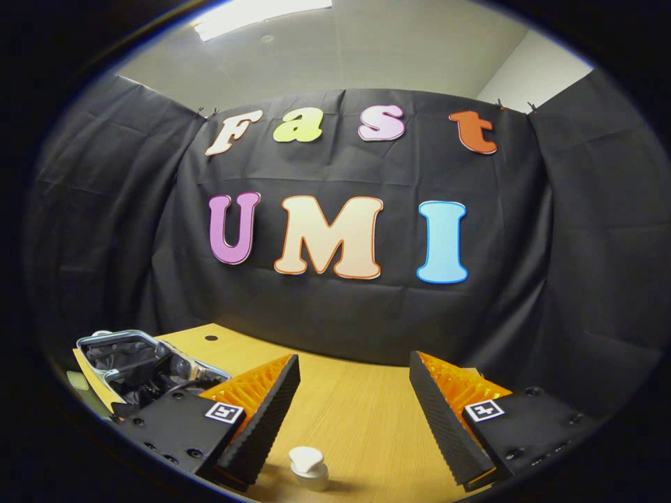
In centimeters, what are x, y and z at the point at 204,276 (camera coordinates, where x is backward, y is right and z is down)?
(-87.5, -59.2, 11.9)

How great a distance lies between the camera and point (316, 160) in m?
0.83

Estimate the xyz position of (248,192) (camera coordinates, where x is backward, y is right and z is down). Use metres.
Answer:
(-0.830, -0.356, -0.270)

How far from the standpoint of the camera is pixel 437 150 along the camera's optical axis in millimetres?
708

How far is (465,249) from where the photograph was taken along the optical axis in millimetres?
642

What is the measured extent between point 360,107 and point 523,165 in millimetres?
757

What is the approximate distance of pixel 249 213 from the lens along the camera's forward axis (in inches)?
32.07

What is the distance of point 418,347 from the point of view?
0.66 meters

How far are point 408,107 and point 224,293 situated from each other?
1.20 metres

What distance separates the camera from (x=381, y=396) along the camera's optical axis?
1.604ft

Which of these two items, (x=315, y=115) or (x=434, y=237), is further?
(x=315, y=115)

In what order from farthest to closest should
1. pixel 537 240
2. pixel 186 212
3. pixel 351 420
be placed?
pixel 186 212, pixel 537 240, pixel 351 420

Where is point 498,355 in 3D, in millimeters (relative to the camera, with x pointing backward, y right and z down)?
(-577, 591, 441)

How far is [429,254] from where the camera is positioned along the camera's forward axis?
67.7 cm

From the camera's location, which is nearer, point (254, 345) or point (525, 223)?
point (525, 223)

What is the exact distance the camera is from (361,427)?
353mm

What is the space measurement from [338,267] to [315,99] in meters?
0.94

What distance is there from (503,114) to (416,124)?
47.4cm

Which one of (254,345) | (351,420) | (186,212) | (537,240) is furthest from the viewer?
(186,212)

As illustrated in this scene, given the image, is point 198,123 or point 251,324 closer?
point 251,324

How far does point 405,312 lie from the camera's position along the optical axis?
67.6 centimetres

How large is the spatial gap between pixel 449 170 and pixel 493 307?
0.58 metres

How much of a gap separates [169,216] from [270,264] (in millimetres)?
723
